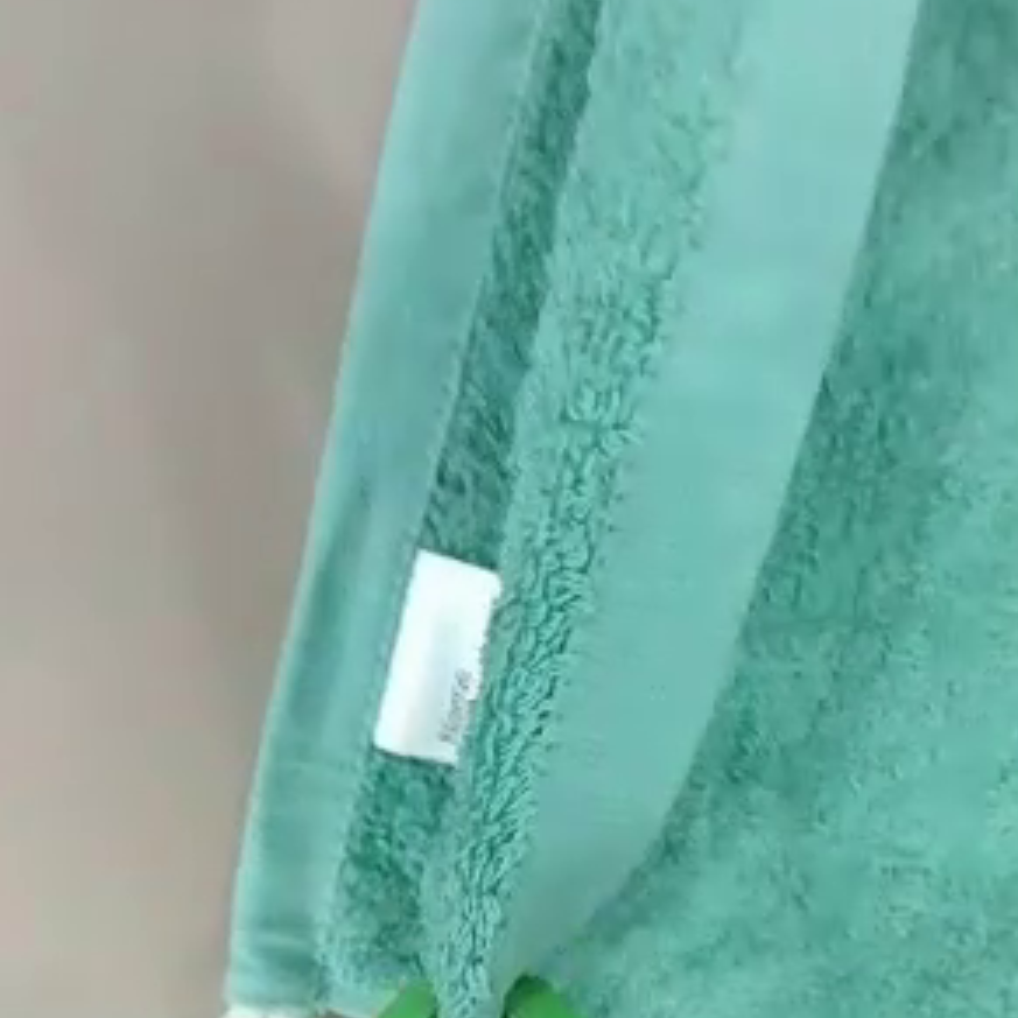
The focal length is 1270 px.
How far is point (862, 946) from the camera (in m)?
0.199
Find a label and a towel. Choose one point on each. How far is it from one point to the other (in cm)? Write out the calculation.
Label: pixel (442, 655), depth ≈ 18.3 cm
Towel: pixel (939, 533), depth ≈ 17.5 cm
Gap in the image plane ≈ 7.4 cm
Depth gap = 18.3 - 17.5 = 0.8 cm
Total distance = sqrt(gap in the image plane^2 + depth gap^2) = sqrt(7.4^2 + 0.8^2) = 7.4 cm
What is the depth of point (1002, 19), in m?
0.149
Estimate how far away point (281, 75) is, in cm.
16.8
